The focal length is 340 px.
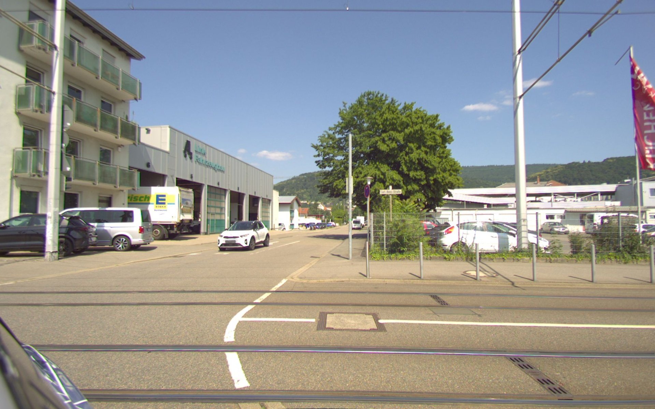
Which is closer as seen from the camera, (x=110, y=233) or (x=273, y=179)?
(x=110, y=233)

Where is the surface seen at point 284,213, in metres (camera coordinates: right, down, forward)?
(-7.37, 1.87, 66.28)

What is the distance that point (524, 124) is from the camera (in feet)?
38.3

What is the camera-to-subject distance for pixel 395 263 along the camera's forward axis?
36.2 ft

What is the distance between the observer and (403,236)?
1176 cm

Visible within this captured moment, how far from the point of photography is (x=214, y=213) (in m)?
34.9

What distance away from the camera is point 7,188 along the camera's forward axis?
14534mm

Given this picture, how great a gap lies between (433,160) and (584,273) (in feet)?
57.4

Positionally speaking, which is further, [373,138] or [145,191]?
[373,138]

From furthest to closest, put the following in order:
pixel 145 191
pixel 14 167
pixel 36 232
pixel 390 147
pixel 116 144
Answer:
1. pixel 390 147
2. pixel 145 191
3. pixel 116 144
4. pixel 14 167
5. pixel 36 232

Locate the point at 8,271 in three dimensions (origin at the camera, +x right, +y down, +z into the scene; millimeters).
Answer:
(-8974, 1900, 9722)

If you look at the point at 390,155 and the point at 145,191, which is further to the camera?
the point at 390,155

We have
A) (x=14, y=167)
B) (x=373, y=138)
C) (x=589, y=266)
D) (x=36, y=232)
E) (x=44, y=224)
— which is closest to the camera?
(x=589, y=266)

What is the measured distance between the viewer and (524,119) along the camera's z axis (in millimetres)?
11823

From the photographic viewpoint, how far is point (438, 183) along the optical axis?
2730cm

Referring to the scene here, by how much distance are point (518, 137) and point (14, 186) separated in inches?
805

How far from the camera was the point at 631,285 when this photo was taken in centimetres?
815

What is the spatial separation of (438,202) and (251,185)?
83.3 feet

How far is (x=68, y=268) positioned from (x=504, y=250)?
46.5 feet

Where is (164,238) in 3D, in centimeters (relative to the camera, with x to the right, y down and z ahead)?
(-1078, 235, 2326)

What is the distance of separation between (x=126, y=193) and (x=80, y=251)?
8.45m

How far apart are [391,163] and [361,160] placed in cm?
396

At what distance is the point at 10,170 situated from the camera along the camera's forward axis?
14.7m
